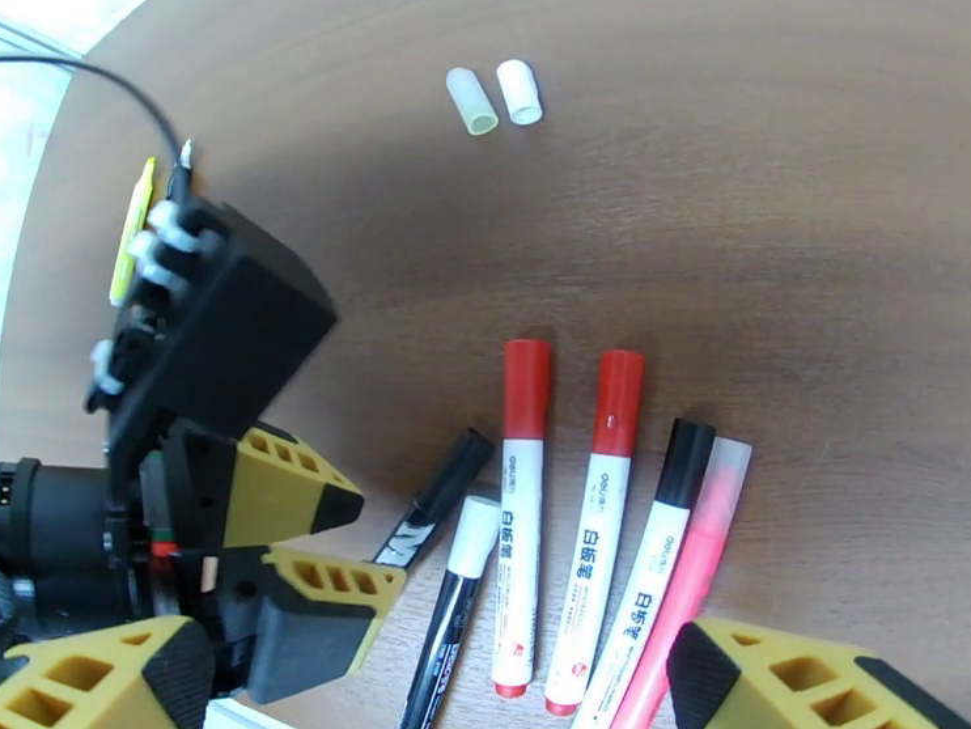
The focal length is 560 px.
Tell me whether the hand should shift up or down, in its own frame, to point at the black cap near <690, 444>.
down
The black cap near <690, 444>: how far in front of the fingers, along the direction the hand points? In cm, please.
roughly 9.0 cm
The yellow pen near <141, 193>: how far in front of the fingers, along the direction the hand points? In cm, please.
roughly 32.5 cm
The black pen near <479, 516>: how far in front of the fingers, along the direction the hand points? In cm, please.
roughly 10.5 cm
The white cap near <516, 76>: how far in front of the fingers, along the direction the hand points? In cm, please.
roughly 20.8 cm
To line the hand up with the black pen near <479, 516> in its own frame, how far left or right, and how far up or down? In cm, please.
right: 0.7 cm, down: 6.3 cm
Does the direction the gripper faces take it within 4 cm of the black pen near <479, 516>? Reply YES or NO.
NO
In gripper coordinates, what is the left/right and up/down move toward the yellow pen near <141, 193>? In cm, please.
left: 24.5 cm, up: 4.2 cm
